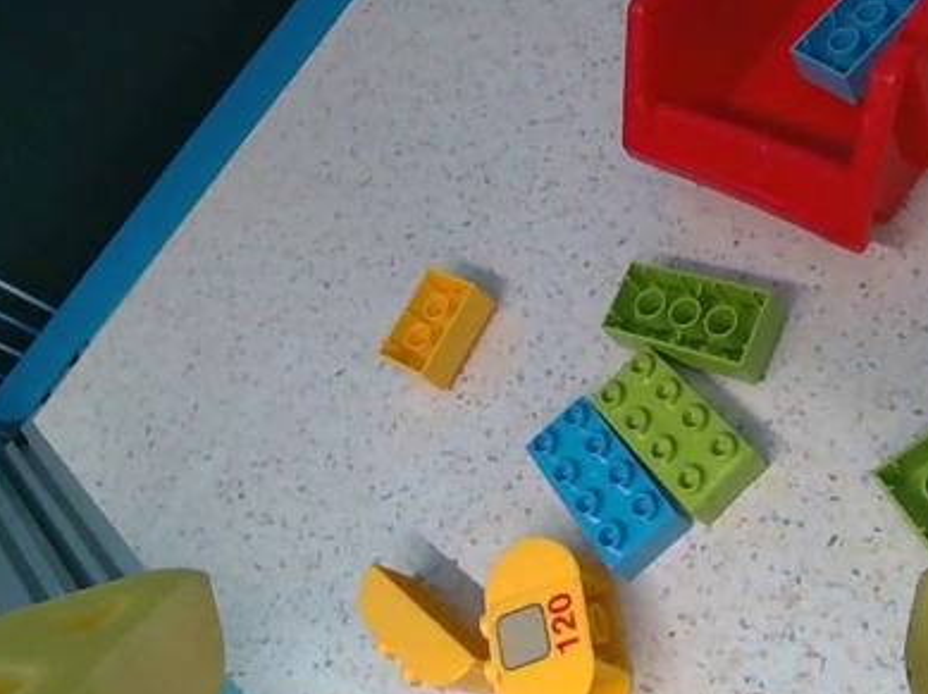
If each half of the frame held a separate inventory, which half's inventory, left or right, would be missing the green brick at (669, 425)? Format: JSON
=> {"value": "left"}
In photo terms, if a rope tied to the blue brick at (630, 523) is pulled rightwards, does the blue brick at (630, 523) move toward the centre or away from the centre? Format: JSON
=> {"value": "away from the centre"}
